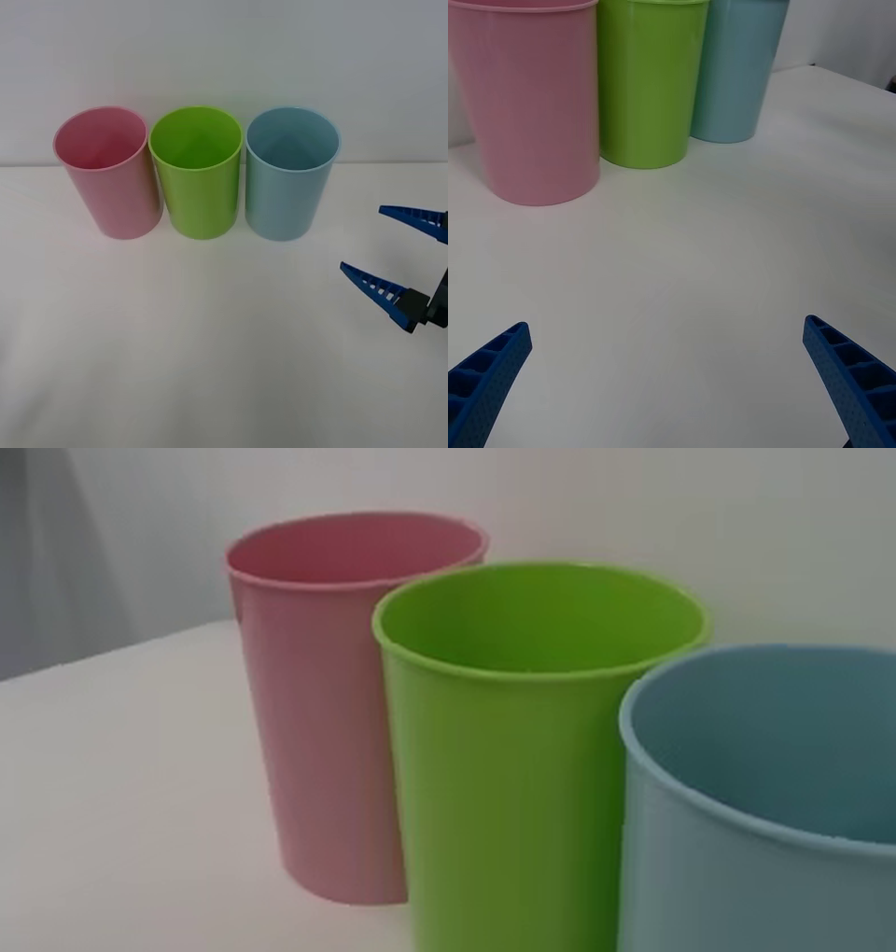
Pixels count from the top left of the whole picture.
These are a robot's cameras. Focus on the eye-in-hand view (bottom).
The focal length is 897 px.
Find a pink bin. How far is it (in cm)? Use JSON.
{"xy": [334, 723], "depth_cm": 52.3}
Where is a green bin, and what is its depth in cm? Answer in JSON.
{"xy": [515, 812], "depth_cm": 40.5}
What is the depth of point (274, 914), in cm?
59.1
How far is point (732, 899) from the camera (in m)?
0.29
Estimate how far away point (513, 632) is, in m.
0.52
